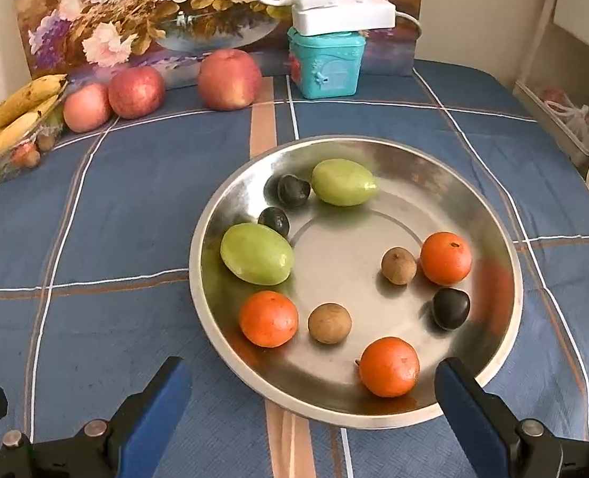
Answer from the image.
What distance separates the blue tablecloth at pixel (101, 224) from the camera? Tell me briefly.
The distance from the camera to the blue tablecloth at pixel (101, 224) is 26.4 centimetres.

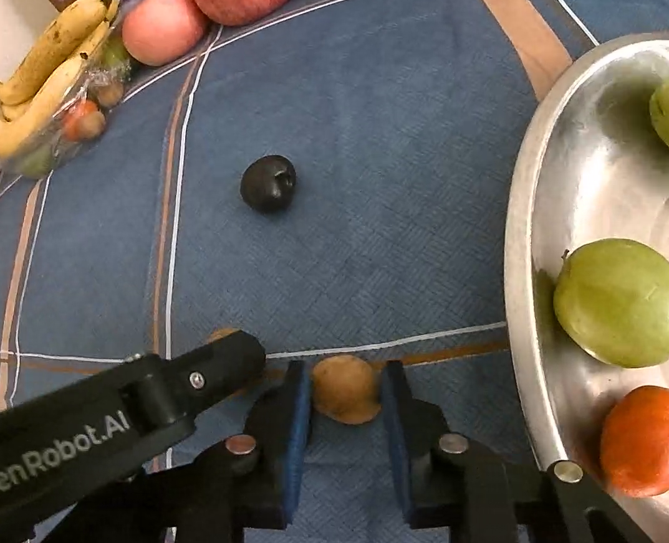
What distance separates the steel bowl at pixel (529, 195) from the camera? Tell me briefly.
The distance from the camera to the steel bowl at pixel (529, 195) is 10.3 centimetres.

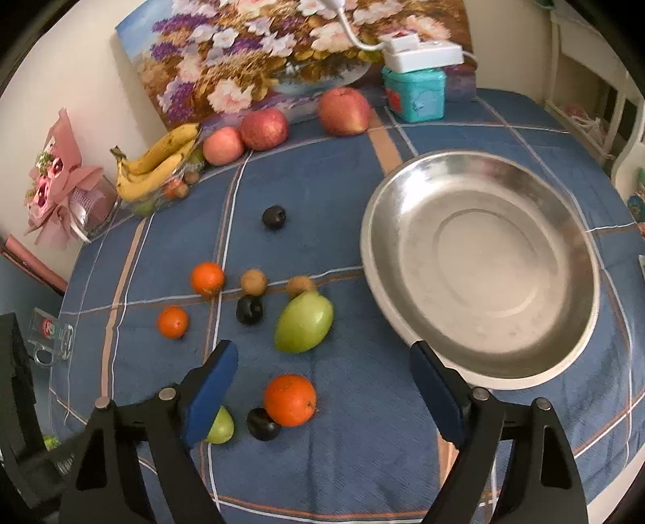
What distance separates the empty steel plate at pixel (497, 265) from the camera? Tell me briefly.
The distance from the camera to the empty steel plate at pixel (497, 265) is 18.0 centimetres.

